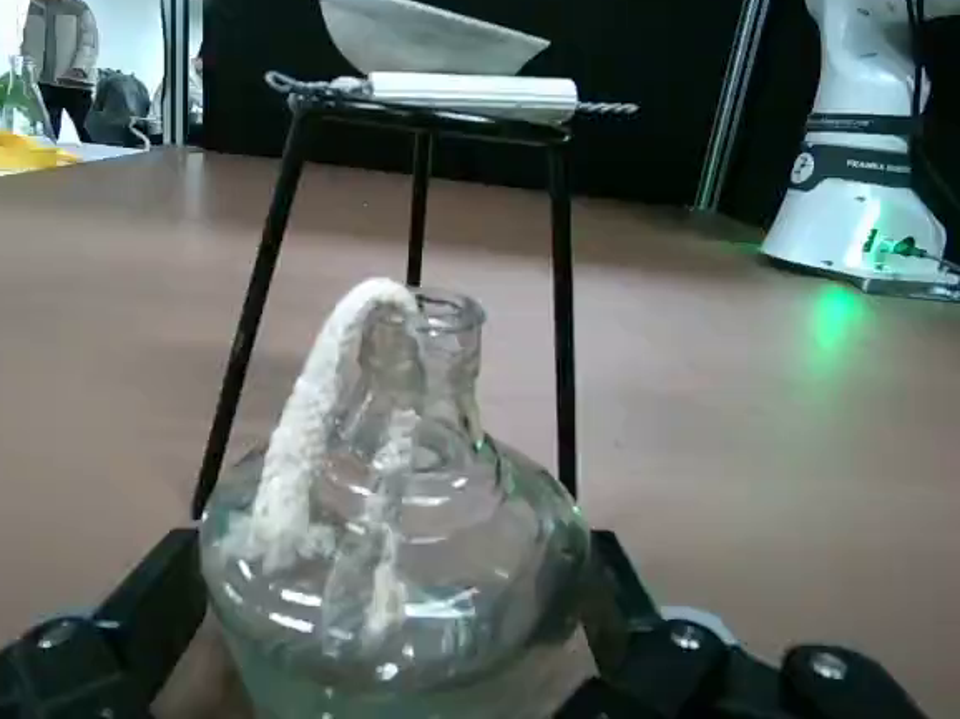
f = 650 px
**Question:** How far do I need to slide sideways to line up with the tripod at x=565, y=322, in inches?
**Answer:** right 1.8in

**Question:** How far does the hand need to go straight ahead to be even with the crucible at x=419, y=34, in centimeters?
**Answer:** roughly 2.2cm

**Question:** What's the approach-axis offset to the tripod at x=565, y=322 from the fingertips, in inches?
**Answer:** roughly 1.6in

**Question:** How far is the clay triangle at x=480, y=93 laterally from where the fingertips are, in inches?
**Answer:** right 0.8in

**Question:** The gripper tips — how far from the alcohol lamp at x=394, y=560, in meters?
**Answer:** roughly 0.043m

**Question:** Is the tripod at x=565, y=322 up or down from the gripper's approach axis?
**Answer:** up

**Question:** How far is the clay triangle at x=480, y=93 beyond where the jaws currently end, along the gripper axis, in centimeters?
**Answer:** roughly 1.6cm

